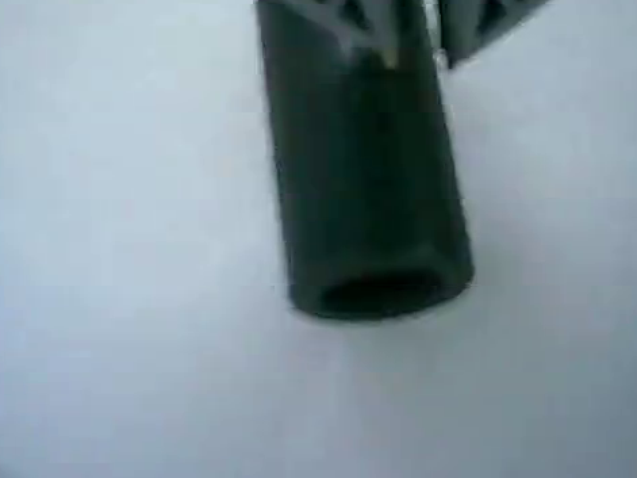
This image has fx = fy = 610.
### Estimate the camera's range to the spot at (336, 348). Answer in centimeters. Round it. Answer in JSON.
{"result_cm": 18}

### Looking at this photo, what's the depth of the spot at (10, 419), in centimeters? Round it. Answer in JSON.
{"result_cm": 19}

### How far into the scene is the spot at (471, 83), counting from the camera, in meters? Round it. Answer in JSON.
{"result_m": 0.16}

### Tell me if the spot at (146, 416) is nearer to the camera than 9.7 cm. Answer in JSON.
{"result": false}

